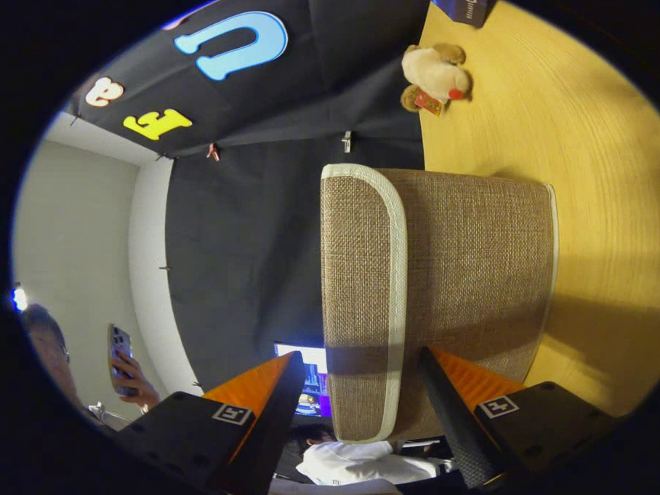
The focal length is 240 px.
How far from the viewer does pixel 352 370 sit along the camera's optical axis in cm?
13.4

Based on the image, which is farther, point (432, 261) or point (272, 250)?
point (272, 250)

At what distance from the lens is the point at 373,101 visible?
756mm

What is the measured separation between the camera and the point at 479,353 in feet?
0.43

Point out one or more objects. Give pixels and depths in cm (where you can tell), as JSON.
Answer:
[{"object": "phone", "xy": [120, 357]}, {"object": "yellow wooden table", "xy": [618, 204]}, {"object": "beige plush toy", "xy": [436, 73]}, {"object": "storage box", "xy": [472, 277], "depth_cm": 12.9}, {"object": "dark blue carton", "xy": [461, 2]}, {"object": "lit screen", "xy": [311, 382]}]

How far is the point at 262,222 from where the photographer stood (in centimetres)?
107.1

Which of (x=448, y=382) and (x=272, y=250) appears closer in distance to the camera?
(x=448, y=382)

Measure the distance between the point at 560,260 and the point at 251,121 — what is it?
1.19 m

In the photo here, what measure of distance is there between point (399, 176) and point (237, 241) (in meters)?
1.10

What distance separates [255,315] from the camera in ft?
3.61

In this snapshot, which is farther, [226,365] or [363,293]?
[226,365]

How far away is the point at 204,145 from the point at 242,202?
0.51m

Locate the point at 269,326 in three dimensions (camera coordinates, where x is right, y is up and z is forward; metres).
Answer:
(-0.307, -0.432, 1.084)

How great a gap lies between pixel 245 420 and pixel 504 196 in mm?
196

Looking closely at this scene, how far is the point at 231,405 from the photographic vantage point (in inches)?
2.80

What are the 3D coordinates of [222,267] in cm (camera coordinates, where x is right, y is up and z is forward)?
(-56.1, -11.3, 114.2)

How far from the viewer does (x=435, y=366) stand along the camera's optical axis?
107mm

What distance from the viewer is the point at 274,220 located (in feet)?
3.46
